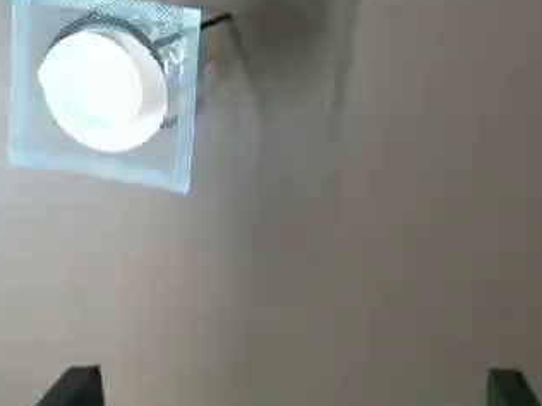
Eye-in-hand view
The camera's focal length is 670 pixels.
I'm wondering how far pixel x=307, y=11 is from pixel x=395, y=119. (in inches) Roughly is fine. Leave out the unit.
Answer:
5
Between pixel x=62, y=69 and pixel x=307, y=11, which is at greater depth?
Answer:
pixel x=307, y=11
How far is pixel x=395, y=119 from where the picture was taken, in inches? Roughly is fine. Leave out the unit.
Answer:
22
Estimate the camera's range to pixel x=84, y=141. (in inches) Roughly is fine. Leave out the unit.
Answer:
18
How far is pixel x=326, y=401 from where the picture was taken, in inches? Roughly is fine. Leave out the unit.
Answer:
26
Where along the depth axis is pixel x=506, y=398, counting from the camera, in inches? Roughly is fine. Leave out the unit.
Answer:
5
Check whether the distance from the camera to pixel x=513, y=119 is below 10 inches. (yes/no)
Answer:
No.
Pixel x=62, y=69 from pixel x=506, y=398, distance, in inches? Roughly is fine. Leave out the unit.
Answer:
15
